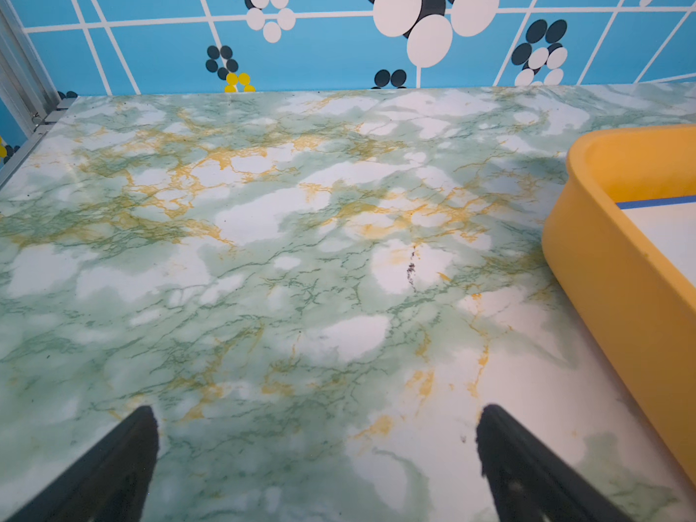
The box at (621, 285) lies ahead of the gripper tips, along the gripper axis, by 8 centimetres.
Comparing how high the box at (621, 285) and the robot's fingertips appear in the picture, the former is higher.
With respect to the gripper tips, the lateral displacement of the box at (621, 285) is 16 centimetres right.
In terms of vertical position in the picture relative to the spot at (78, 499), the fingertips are further up.
